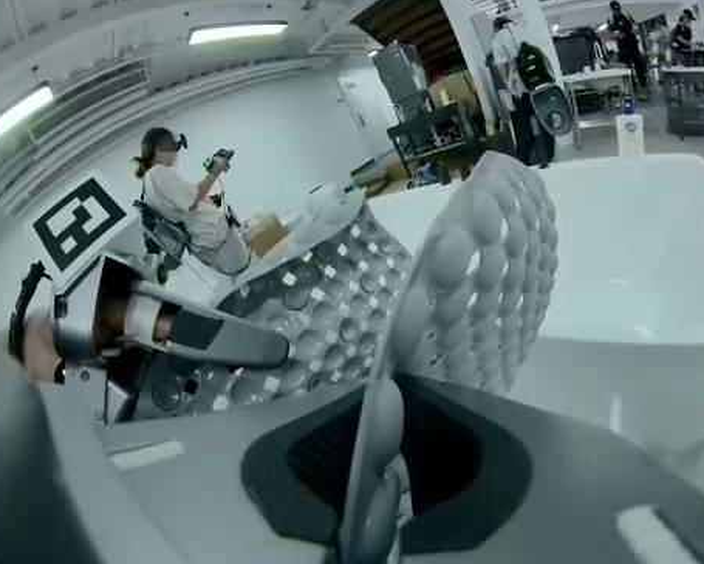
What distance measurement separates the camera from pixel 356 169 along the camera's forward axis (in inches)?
171.81

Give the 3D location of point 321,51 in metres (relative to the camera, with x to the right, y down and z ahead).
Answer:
(-0.692, -3.683, 2.852)

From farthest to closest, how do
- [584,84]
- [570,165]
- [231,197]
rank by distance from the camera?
[231,197] → [584,84] → [570,165]

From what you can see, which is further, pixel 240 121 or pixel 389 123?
pixel 389 123

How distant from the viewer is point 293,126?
11.195 feet

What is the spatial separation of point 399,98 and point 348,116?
65.42 inches

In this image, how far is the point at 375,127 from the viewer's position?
14.882 ft

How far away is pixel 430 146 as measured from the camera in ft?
9.089

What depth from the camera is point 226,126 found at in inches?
109.46

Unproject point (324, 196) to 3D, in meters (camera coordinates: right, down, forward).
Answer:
(-0.441, -1.270, 3.392)

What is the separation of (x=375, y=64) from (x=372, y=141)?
1965 millimetres

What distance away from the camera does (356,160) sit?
4335mm

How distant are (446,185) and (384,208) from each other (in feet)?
1.123

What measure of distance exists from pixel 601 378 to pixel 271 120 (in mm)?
4309

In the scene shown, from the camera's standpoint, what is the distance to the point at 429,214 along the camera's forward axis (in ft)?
2.951

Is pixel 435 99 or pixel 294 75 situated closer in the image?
pixel 435 99

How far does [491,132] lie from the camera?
2.268 metres

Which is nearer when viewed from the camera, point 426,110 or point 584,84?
point 584,84

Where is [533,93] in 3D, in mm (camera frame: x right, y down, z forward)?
(1386, -1516, 1168)

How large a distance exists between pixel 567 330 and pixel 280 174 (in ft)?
12.688

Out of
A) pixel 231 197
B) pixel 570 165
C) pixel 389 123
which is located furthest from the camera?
pixel 389 123

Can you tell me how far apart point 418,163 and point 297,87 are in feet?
8.534

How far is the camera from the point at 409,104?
8.550ft
